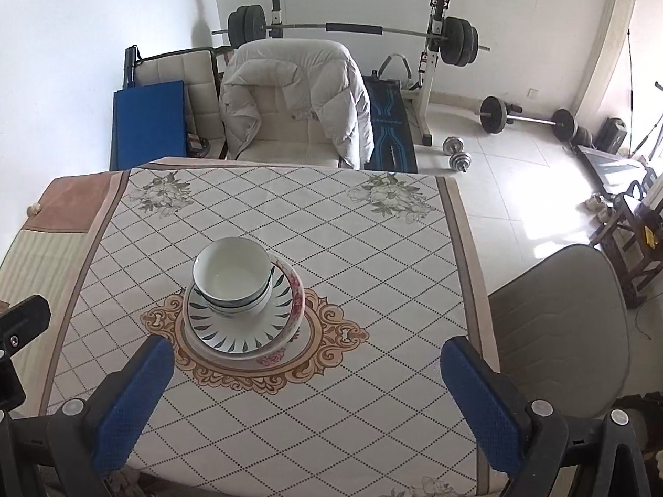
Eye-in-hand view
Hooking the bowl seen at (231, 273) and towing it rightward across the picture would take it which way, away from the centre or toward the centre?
toward the centre
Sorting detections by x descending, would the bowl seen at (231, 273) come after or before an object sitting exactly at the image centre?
after
